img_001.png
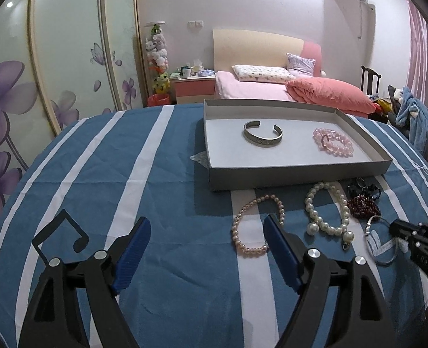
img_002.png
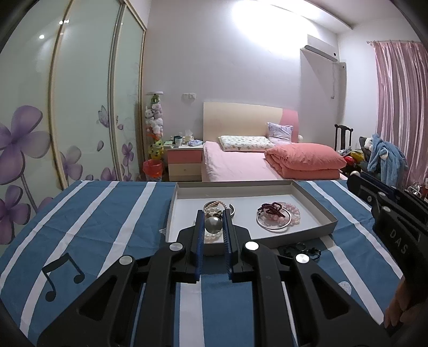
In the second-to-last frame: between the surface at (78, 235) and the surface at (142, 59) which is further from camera the surface at (142, 59)
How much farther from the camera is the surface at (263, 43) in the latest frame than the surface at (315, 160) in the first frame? 159.9 cm
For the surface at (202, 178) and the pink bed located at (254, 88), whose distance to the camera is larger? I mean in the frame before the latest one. the pink bed located at (254, 88)
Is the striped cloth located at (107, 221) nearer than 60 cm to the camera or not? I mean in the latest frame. yes
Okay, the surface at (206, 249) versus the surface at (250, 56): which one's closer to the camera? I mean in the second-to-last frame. the surface at (206, 249)
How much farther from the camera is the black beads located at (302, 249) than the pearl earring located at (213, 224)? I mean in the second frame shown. approximately 11.8 cm
